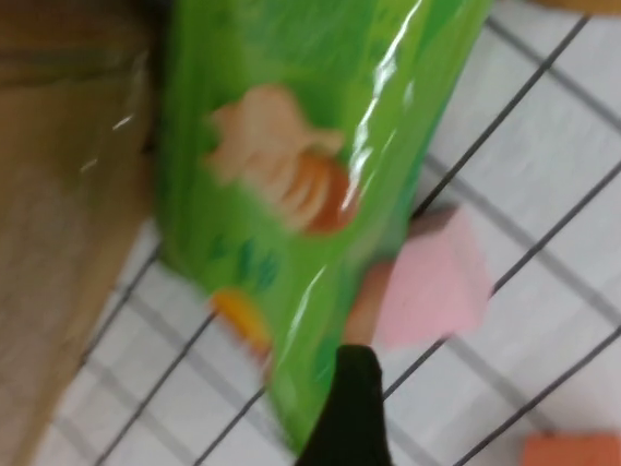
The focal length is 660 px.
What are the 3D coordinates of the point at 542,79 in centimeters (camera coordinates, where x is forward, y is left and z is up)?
(21.9, -7.6, 5.0)

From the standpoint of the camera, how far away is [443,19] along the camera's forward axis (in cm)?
16.1

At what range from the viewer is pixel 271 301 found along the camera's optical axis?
7.14 inches

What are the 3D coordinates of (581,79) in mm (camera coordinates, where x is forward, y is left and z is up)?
(215, -86, 49)

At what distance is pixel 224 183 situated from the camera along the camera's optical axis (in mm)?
181

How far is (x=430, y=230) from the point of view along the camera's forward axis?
0.697 feet

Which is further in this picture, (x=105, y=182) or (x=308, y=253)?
(x=105, y=182)

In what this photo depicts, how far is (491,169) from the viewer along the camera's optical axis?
23.2cm

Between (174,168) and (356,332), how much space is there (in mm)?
75

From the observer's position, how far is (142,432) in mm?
327

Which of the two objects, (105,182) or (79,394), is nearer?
(105,182)

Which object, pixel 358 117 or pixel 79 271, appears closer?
pixel 358 117

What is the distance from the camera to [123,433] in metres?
0.33

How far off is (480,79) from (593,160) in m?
0.04

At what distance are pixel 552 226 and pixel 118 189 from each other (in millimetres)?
160

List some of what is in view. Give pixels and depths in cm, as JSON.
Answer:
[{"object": "orange block", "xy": [574, 462], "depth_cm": 22.8}, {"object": "green snack packet", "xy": [296, 146], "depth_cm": 16.9}, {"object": "cardboard wall", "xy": [35, 235], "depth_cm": 22.2}, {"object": "pink block", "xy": [432, 284], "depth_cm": 21.4}]

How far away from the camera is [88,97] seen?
19.8cm

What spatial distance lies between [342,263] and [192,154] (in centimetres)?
5.4
